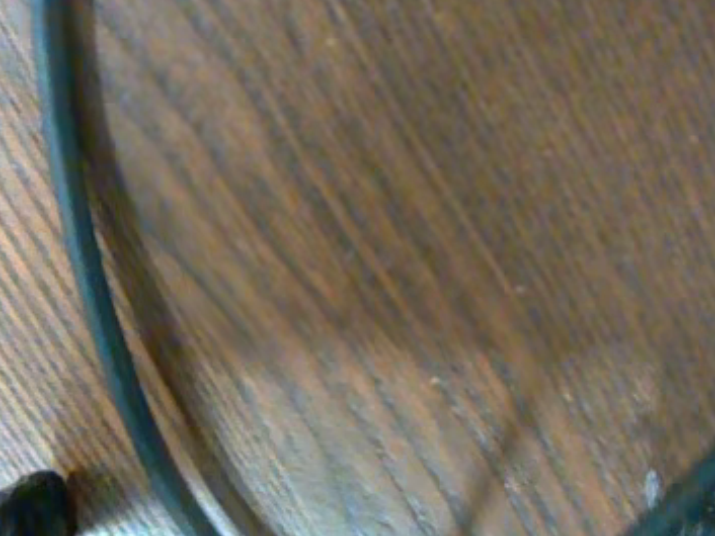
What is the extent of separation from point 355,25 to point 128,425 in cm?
6.6

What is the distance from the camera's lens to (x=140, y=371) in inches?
3.82

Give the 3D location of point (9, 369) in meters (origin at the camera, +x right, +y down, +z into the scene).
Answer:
(-0.051, 0.015, 0.096)

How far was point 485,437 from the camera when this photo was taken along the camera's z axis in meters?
0.102

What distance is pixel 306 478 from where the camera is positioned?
0.334 ft

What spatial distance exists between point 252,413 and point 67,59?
56mm

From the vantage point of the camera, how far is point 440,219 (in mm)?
95

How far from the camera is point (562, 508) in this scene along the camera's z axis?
10.5 cm

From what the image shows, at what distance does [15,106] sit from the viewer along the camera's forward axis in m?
0.090

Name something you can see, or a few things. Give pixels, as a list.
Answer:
- cable [102, 342]

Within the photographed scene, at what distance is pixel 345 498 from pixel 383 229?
0.043 m

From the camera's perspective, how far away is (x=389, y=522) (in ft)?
0.341

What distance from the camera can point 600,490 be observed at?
105 mm

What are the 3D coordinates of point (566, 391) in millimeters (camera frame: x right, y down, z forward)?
(32, 19, 101)
